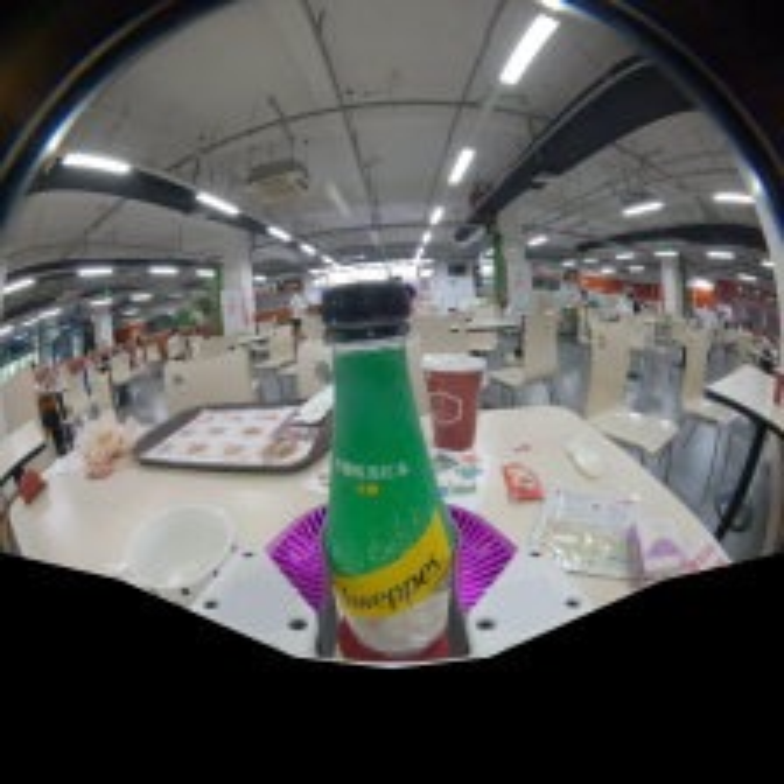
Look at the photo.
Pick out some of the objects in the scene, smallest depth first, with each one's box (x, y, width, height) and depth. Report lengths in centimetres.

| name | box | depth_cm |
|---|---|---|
| clear plastic packet | [532, 486, 108, 95] | 23.2 |
| red sauce packet | [500, 462, 46, 38] | 32.5 |
| red paper cup | [424, 354, 62, 98] | 39.5 |
| beige chair | [276, 340, 56, 59] | 79.0 |
| beige chair | [164, 350, 92, 66] | 80.4 |
| beige chair | [406, 332, 24, 84] | 84.5 |
| beige chair | [584, 322, 95, 144] | 111.2 |
| beige chair | [410, 315, 59, 39] | 173.5 |
| beige chair | [490, 315, 70, 91] | 175.9 |
| beige chair | [200, 336, 38, 24] | 187.5 |
| beige chair | [252, 326, 46, 48] | 328.1 |

